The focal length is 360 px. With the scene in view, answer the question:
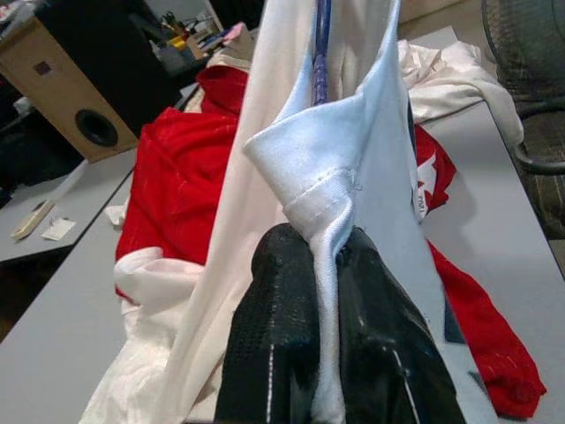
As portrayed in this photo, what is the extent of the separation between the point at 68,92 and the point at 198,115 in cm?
59.4

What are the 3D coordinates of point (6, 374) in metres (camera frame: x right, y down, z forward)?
(-0.376, 0.218, 0.482)

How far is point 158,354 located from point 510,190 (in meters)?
0.383

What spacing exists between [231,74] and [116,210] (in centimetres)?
33.4

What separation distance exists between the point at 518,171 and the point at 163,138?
0.413 meters

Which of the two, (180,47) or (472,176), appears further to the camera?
(180,47)

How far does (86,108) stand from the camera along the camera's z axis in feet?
2.900

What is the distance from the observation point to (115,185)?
0.802m

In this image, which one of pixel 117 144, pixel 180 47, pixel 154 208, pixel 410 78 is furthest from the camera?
pixel 180 47

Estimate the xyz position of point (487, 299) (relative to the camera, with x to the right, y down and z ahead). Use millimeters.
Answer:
(149, 64, 262)

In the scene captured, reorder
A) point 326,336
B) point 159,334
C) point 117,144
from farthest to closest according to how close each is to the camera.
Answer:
1. point 117,144
2. point 159,334
3. point 326,336

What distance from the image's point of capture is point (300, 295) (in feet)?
0.209

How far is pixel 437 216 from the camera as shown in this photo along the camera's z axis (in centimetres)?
36.8

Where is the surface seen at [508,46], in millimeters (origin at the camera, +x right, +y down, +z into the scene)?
(476, -355, 759)

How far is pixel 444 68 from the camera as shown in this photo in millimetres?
550

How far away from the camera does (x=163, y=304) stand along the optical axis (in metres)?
0.320

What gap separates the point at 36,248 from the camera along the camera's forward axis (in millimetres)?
747

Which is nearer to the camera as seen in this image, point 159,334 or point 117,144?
point 159,334

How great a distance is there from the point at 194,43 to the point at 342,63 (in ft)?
4.269

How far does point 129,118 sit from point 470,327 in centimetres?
88.8

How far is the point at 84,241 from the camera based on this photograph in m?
0.669

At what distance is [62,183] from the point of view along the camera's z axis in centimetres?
98.8

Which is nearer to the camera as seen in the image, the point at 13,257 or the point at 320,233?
the point at 320,233
